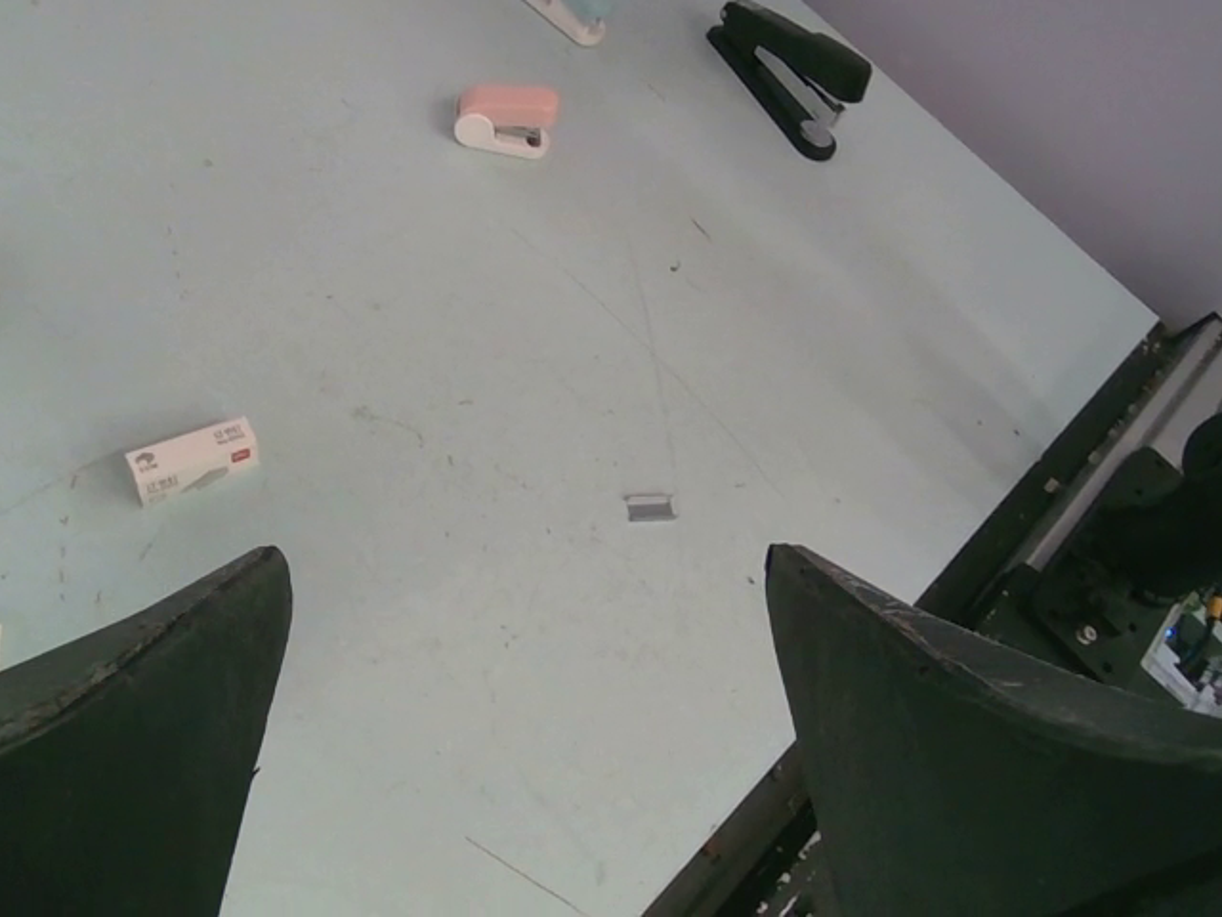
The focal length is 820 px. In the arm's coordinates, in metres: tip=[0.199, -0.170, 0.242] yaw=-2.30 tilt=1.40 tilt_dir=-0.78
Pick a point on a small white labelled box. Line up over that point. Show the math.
Small white labelled box: at (184, 463)
Where the gripper would land: (385, 765)
Gap right in the picture ≈ -0.102 m
Gap up in the picture ≈ 0.118 m
Picture right, in the arm's axes = (cos(yaw), sin(yaw)) = (cos(-2.30), sin(-2.30)) = (-0.666, -0.746)
Picture up, in the arm's axes = (-sin(yaw), cos(yaw)) = (0.746, -0.666)
Move = gap right * picture right + gap up * picture up = -0.102 * (-0.666, -0.746) + 0.118 * (0.746, -0.666) = (0.156, -0.002) m
Target = tip + move = (0.199, -0.170) + (0.156, -0.002) = (0.355, -0.172) m
Length of the move = sqrt(0.156^2 + (-0.002)^2) = 0.156 m
Lined up before the move (within 0.02 m)? 0.156 >= 0.02, so no
